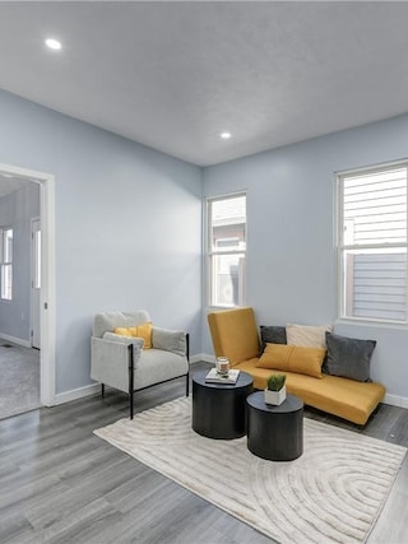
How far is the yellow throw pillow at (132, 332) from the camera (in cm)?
364.8
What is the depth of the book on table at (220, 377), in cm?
284.2
